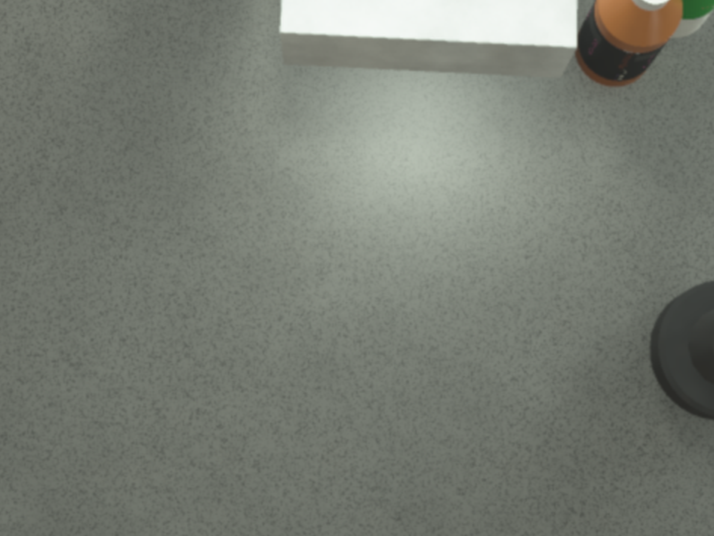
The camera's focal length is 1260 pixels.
What is the direct line distance between the point at 462,117 and the bottle at 628,24, in centimetres?
15.9
What is the distance between the camera and the point at 462,117, in centimetres?
101.3
Say whether the point at 565,64 is located less than 200 cm from the camera that shot this.
Yes
How far apart, point to point, are the point at 328,14 and the point at 646,41, in centimetres?
23.9
Estimate how far from the lens the bottle at 628,24 is. In centimetres, please.
91.8
What's the range from the camera to the point at 35,352, in centimetres?
97.1
How far into the scene is the point at 178,160, counting from the camera, in centimetres?
100.1
How much distance separates the camera from the point at 328,14, in centimetres?
95.0
